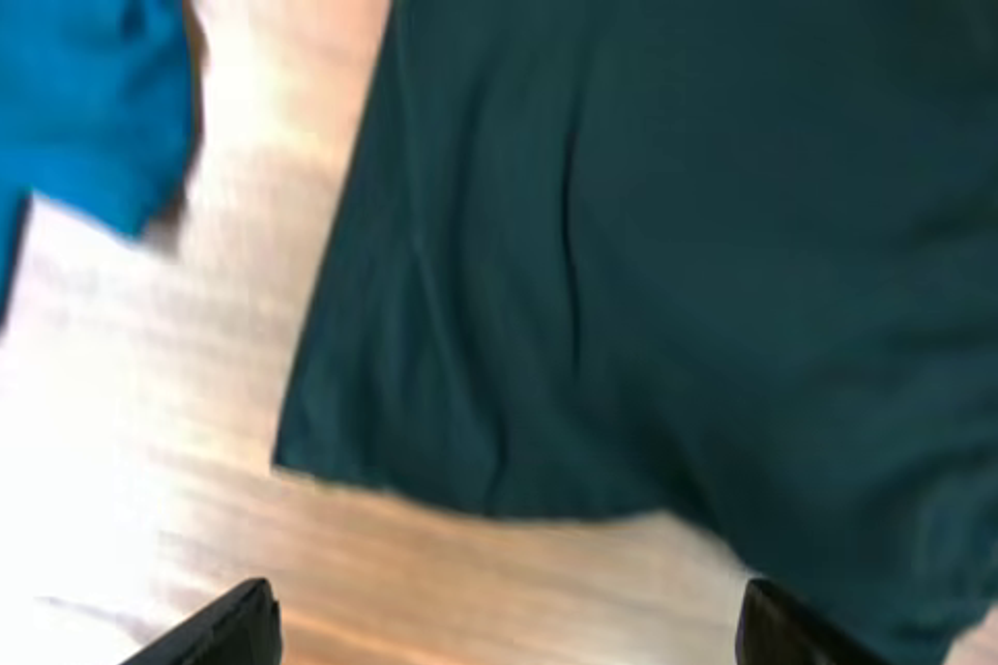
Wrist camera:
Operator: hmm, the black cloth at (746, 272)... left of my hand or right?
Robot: I'd say right.
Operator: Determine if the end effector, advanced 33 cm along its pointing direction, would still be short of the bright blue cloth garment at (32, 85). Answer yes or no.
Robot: No
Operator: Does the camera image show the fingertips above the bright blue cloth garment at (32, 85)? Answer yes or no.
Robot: No.
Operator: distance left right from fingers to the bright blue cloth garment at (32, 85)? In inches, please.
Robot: Estimate: 7 in to the left.
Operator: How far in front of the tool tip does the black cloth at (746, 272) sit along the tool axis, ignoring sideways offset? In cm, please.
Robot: 27 cm.
